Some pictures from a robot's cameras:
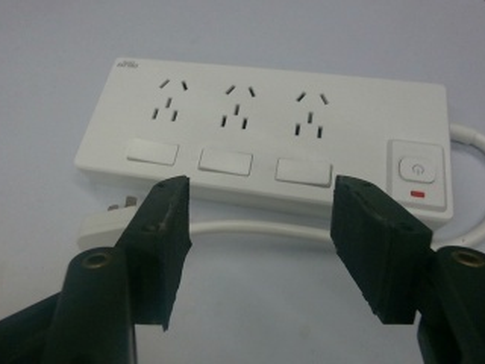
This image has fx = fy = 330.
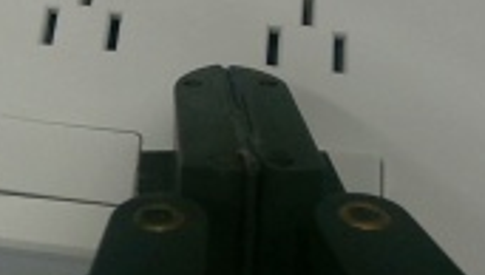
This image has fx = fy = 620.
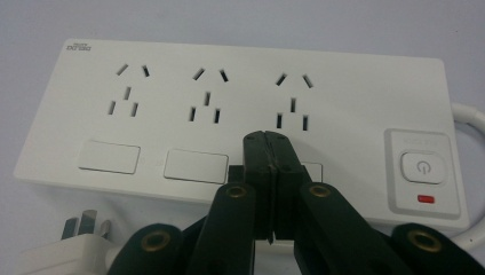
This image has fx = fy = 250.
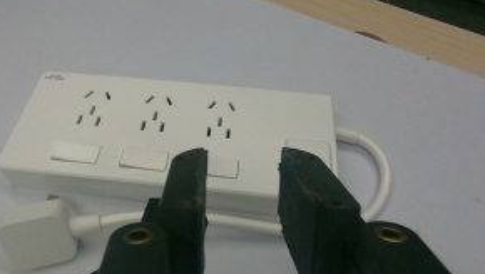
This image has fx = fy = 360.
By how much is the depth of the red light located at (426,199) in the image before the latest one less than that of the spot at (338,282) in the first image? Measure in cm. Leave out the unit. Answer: 7.7
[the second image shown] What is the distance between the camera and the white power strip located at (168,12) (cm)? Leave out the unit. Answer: 11.9
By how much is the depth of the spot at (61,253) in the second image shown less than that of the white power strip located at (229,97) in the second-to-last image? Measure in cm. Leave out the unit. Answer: 2.0
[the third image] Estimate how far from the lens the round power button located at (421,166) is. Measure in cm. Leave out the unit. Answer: 10.9
